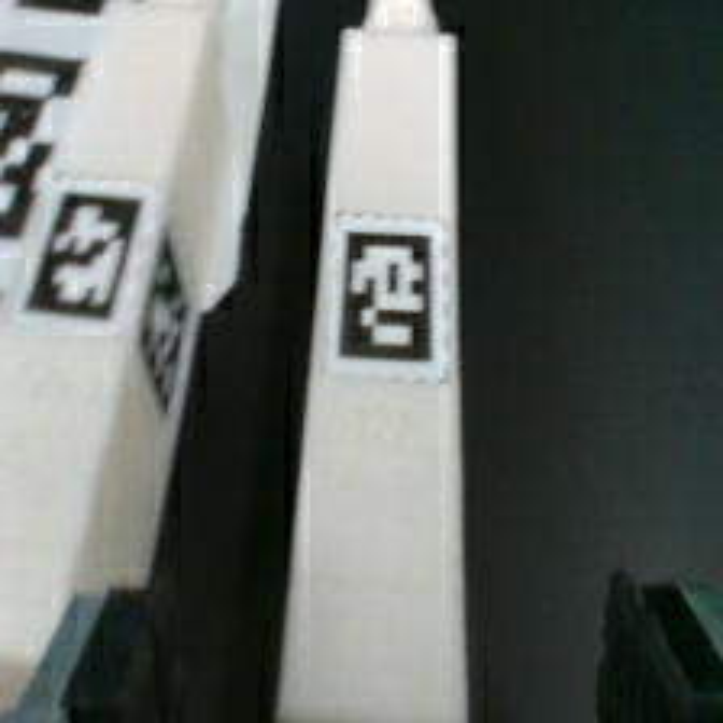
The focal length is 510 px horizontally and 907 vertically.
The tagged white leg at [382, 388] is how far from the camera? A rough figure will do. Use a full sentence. From the lens, the tagged white leg at [382, 388] is about 103 millimetres away.
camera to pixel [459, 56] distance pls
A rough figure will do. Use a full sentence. As far as I can tell, pixel [459, 56] is 187 millimetres from the camera.
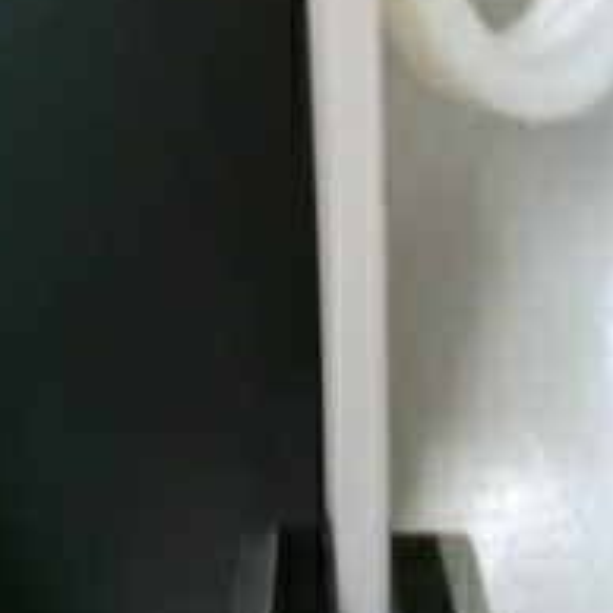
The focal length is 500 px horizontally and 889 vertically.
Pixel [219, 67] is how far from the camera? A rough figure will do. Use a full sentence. From the lens, pixel [219, 67] is about 101 millimetres away.
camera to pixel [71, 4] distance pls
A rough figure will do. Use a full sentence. As far as I can tell, pixel [71, 4] is 97 millimetres from the camera.
